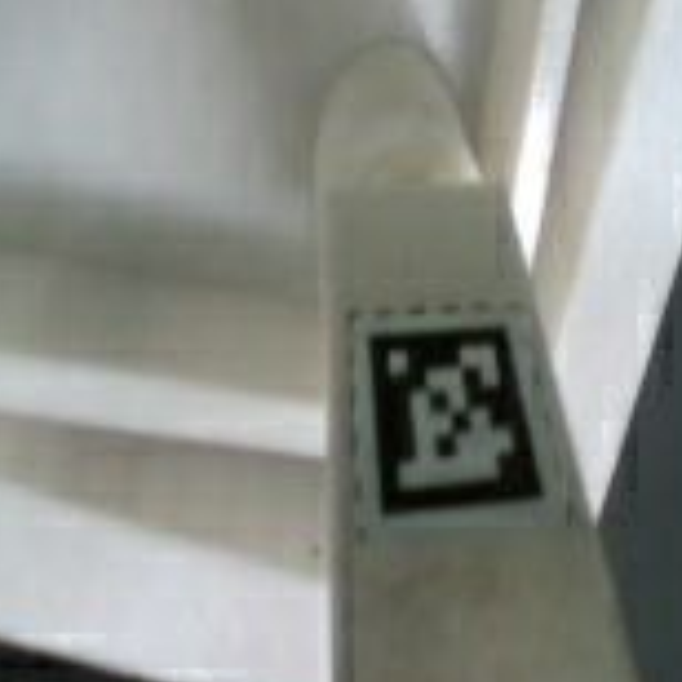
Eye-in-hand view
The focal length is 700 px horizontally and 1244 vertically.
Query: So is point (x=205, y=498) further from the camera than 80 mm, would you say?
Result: Yes
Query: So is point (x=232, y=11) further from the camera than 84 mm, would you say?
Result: Yes
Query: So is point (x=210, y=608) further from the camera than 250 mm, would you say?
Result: No
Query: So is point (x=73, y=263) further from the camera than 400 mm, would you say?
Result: No
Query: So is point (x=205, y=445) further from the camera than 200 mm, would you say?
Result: No
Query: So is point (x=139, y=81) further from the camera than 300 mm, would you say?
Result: No
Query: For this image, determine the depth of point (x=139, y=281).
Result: About 160 mm
